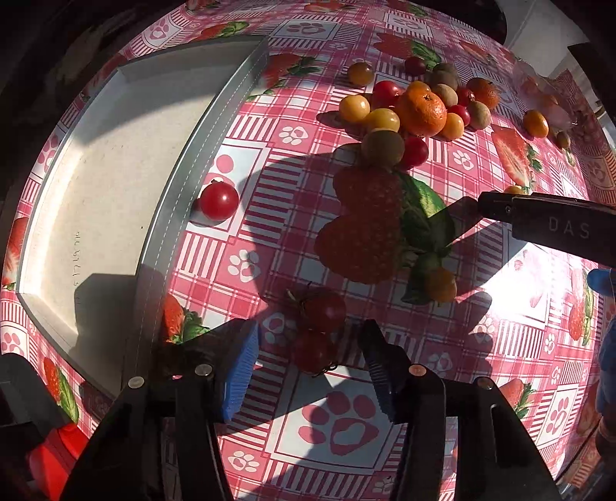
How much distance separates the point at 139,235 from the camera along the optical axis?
13.6 cm

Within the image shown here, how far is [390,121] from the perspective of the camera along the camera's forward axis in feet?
0.438

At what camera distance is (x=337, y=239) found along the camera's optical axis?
136 mm

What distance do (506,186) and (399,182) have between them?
0.111 metres

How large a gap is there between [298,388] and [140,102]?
0.307 m

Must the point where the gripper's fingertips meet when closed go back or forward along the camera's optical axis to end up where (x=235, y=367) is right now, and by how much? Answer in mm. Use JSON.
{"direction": "back", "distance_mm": 54}

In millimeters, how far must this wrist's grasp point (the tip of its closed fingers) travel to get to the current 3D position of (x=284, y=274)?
31

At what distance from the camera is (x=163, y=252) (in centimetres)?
11.7

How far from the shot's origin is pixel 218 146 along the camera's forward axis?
14.6 centimetres

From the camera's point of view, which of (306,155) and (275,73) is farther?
(275,73)

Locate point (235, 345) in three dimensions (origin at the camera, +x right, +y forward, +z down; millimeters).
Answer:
(-30, 89, 33)

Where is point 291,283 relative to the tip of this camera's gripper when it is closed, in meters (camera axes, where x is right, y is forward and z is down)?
(-0.010, 0.002, -0.023)

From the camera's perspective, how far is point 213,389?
67mm

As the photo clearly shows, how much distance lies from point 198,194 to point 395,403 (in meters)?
0.159

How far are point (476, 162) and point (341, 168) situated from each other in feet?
0.389

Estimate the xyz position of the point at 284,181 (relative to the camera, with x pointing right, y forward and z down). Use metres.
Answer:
(-0.016, 0.144, -0.051)

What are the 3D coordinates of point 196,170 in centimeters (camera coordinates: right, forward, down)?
(-7.0, 12.9, -5.7)

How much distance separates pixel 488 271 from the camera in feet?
0.429

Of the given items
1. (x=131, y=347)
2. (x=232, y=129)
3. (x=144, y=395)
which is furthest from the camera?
(x=232, y=129)

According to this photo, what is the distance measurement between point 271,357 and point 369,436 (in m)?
0.079

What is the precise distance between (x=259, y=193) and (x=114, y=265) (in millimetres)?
122

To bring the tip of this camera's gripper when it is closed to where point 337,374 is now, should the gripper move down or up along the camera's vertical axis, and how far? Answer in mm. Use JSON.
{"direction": "down", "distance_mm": 28}

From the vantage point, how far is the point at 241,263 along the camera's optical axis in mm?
135

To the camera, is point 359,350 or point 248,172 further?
point 248,172

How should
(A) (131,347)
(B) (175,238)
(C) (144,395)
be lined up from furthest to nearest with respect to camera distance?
(B) (175,238)
(A) (131,347)
(C) (144,395)

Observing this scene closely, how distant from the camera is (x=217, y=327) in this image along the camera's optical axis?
127 mm
